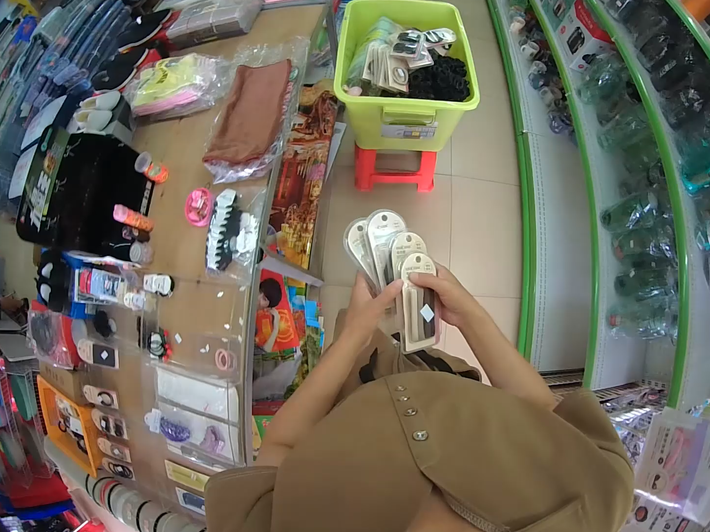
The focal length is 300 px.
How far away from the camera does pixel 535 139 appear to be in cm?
123.0

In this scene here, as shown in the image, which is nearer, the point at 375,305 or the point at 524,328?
the point at 375,305

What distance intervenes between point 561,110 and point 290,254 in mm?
1538

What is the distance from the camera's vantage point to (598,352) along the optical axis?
0.733m

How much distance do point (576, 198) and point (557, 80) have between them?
695 millimetres

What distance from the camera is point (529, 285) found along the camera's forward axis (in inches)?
46.85

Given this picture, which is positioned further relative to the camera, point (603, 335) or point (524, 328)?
point (524, 328)

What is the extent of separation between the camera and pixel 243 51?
677 millimetres

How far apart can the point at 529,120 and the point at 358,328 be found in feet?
4.900

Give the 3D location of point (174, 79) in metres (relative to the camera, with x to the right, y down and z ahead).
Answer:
(-0.545, -0.536, 0.634)

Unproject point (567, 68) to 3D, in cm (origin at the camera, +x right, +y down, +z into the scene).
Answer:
(93.6, -89.9, 87.1)

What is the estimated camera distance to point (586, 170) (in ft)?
2.739

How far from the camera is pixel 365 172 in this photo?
1283mm

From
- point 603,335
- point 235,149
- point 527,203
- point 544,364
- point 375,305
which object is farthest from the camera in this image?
point 527,203

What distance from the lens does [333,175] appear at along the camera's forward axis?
141.7 centimetres

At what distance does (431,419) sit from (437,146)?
2.887 ft

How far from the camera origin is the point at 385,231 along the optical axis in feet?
1.427

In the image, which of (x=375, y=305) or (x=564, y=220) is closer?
(x=375, y=305)

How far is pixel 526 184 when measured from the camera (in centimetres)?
125.3

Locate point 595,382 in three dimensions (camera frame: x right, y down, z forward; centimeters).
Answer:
(80.6, 41.0, 71.6)

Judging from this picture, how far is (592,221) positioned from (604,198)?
4.59 inches

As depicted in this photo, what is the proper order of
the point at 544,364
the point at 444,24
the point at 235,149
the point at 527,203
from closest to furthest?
the point at 235,149
the point at 444,24
the point at 544,364
the point at 527,203

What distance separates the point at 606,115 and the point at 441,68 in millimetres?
821
